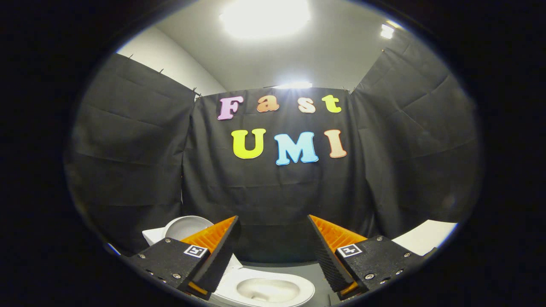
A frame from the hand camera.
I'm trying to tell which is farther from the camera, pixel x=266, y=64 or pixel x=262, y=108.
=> pixel x=266, y=64
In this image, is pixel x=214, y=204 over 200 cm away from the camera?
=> nope
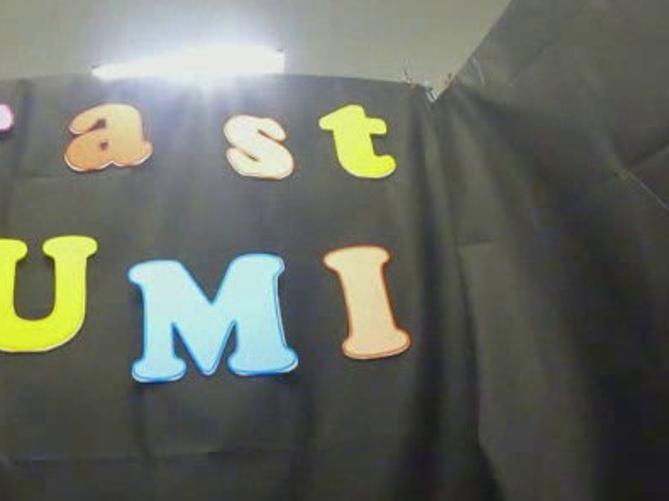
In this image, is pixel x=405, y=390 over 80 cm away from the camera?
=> yep
